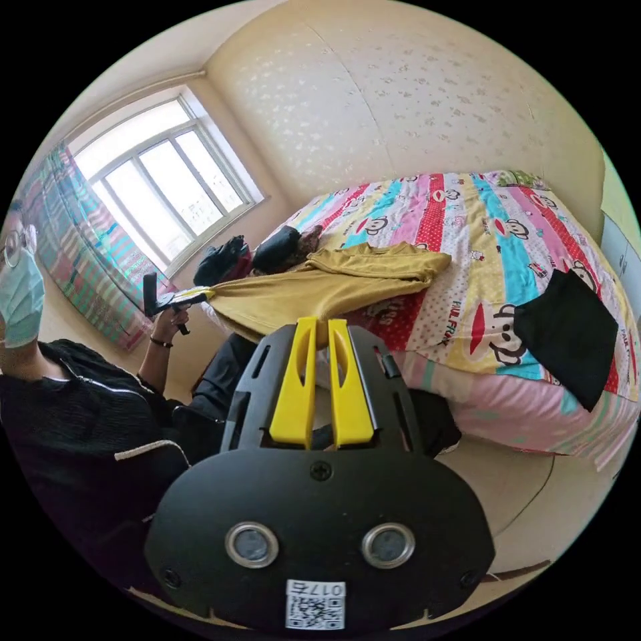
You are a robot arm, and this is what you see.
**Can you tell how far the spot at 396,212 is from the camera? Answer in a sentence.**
Looking through the camera, the spot at 396,212 is about 87.3 centimeters away.

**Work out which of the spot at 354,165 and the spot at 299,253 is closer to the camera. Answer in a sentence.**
From the camera's viewpoint, the closer of the spot at 354,165 and the spot at 299,253 is the spot at 299,253.

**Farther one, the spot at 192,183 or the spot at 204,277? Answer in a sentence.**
Of the spot at 192,183 and the spot at 204,277, the more distant from the viewpoint is the spot at 192,183.

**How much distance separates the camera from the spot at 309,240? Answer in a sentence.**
Along the camera's viewing axis, the spot at 309,240 is 89.0 centimeters out.

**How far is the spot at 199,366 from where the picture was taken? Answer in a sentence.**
The camera sees the spot at 199,366 at a depth of 168.0 centimeters.

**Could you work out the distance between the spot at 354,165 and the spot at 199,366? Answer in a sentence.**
The real-world distance between the spot at 354,165 and the spot at 199,366 is approximately 248.2 centimeters.

